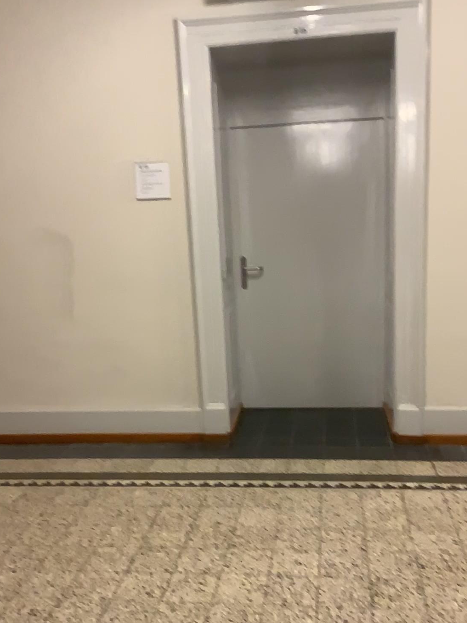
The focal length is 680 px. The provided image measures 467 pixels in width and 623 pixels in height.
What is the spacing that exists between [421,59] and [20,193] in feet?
8.15

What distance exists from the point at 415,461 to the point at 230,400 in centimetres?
121

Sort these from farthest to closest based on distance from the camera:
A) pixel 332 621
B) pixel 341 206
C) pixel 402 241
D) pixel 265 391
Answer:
pixel 265 391 > pixel 341 206 > pixel 402 241 > pixel 332 621

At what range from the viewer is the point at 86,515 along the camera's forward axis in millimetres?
3337

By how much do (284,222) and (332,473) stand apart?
180 centimetres

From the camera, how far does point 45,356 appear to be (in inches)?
173

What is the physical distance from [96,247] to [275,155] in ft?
4.43

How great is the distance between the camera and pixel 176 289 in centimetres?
419

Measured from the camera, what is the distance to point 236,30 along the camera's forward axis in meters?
3.82

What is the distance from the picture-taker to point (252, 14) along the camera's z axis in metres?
3.78

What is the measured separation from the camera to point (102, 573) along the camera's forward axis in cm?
280

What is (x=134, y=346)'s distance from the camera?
4.29 metres

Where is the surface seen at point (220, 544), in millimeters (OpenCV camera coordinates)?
(-56, 1034, 2991)

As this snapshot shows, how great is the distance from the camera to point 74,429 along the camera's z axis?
14.5 ft

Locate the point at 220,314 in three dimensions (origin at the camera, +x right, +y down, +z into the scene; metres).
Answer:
(-0.08, 0.02, 4.19)

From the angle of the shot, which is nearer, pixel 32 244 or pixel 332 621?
pixel 332 621

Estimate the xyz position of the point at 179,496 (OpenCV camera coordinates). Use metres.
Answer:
(-0.28, 0.96, 3.51)

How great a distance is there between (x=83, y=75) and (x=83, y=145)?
0.40 m

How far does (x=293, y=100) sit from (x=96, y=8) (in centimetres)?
134

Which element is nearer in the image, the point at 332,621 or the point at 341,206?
the point at 332,621

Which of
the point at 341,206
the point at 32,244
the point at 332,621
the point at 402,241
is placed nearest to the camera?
the point at 332,621

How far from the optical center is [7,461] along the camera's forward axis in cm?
415
